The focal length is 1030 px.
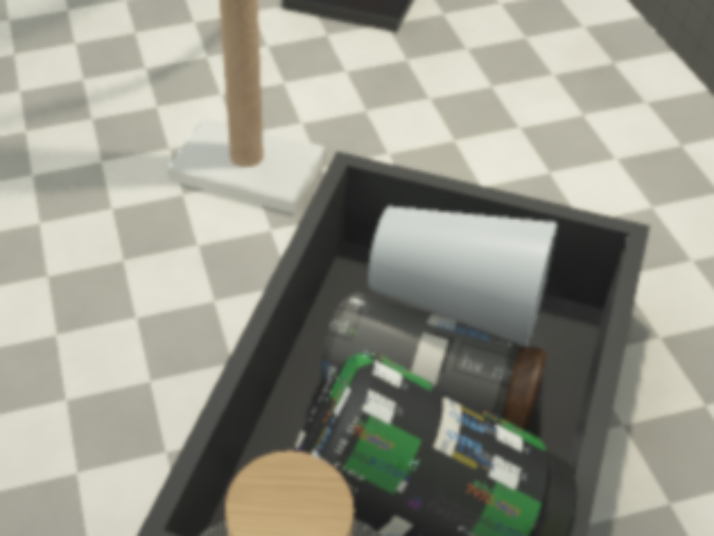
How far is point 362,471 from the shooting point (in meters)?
0.476

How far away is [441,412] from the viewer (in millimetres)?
495

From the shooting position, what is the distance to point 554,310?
69.1 centimetres

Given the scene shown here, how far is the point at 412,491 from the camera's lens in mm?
480

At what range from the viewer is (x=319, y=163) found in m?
0.771

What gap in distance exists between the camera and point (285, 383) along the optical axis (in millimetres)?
642

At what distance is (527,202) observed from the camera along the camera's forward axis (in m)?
0.654

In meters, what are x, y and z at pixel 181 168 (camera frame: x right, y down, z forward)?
(-0.130, -0.074, 0.752)

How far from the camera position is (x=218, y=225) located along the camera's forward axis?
2.411 ft

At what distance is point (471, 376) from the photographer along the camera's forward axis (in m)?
0.583
